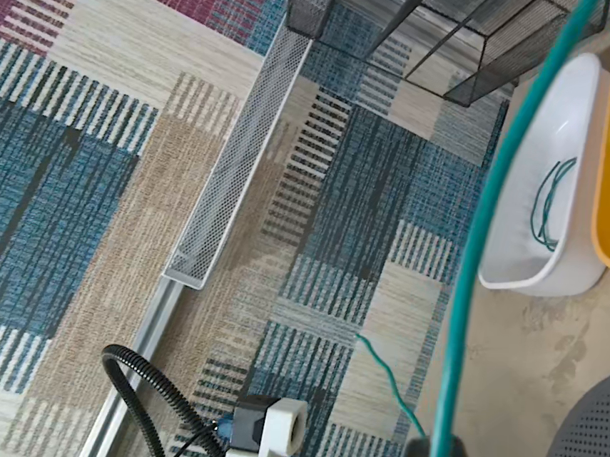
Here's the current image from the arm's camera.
i need the depth for pixel (387, 74)
82.3 cm.

Assess if pixel (603, 82) is at a larger distance from the camera than pixel (163, 347). (Y/N)
N.

Let me know the depth of pixel (308, 43).
72.8 cm.

Tell me the distance between the camera and pixel (474, 190).
83.2 cm.

Could you estimate how far pixel (536, 448) is from the camera?
42.6 cm.

Give me the depth of pixel (113, 229).
78.1 cm.

